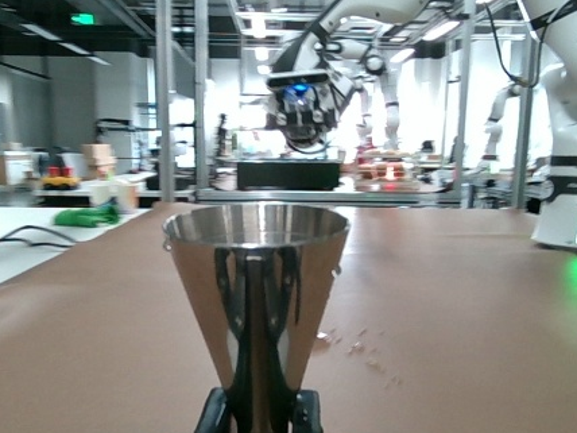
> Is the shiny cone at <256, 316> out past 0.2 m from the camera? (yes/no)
no
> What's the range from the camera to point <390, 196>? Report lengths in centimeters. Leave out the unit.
234.2
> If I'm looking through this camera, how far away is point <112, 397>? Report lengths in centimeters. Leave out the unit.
41.3
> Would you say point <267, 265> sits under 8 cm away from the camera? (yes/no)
no
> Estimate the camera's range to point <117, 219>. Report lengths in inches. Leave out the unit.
55.9
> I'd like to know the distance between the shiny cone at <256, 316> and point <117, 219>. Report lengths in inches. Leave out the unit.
54.3
